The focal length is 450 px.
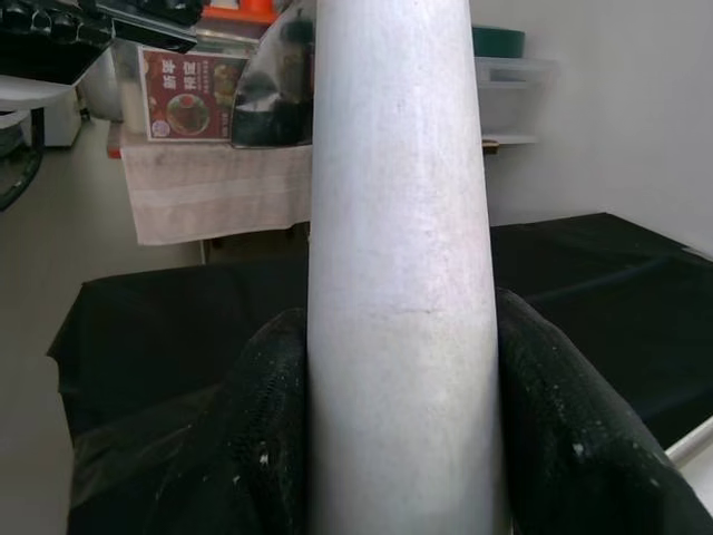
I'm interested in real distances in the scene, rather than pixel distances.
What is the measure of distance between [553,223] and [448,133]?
2.561 feet

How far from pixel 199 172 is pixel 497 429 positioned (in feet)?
3.495

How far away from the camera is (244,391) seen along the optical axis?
66 mm

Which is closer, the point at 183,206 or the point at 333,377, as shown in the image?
the point at 333,377

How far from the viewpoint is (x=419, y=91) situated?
7.6cm

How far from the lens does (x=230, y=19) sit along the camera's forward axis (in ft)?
3.148

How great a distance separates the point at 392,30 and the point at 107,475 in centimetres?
31.7

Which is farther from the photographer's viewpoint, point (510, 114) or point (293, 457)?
point (510, 114)

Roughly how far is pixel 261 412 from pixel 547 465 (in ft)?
0.131

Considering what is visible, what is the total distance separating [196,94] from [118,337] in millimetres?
750

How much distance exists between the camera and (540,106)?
0.874 metres

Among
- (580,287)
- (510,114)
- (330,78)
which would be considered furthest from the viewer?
(510,114)

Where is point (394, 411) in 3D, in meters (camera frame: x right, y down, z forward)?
(0.005, 0.022, 0.068)

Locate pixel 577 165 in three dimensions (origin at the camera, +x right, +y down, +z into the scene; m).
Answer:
(0.404, -0.186, 0.830)

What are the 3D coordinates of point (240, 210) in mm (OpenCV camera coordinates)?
(-296, -138, 1113)

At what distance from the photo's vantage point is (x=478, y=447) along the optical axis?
0.226 ft

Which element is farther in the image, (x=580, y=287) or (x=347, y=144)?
(x=580, y=287)

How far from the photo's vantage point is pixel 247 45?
3.243ft

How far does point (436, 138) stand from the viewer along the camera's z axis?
7.5 centimetres

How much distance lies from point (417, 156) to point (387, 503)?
0.054m

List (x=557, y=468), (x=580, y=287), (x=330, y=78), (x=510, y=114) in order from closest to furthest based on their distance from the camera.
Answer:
(x=557, y=468) < (x=330, y=78) < (x=580, y=287) < (x=510, y=114)

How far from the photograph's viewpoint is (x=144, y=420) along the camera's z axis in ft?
1.063

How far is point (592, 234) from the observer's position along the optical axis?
76.6cm
